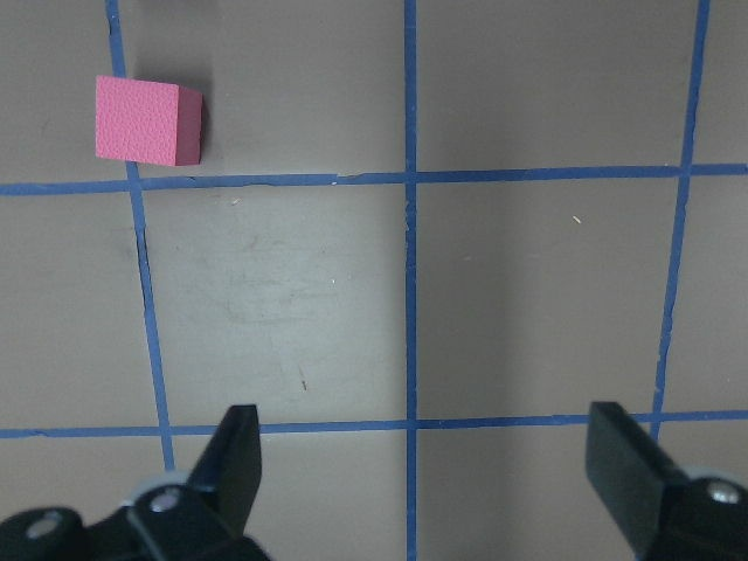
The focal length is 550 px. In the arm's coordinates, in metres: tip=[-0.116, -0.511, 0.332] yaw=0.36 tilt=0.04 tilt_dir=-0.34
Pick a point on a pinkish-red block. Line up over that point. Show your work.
Pinkish-red block: pixel (146, 119)
Going straight down, the gripper lands at: (392, 234)
Error right in the image ≈ -0.184 m
Error up in the image ≈ 0.100 m
Image right, in the arm's axes = (cos(yaw), sin(yaw)) = (cos(0.36), sin(0.36)) = (0.936, 0.352)
Image up, in the arm's axes = (-sin(yaw), cos(yaw)) = (-0.352, 0.936)
Move = error right × image right + error up × image up = -0.184 × (0.936, 0.352) + 0.100 × (-0.352, 0.936) = (-0.207, 0.029) m
Target = tip + move = (-0.116, -0.511) + (-0.207, 0.029) = (-0.323, -0.482) m
Length of the move = √((-0.207)² + 0.029²) = 0.209 m
Already lined up (within 0.02 m)? 0.209 ≥ 0.02, so no
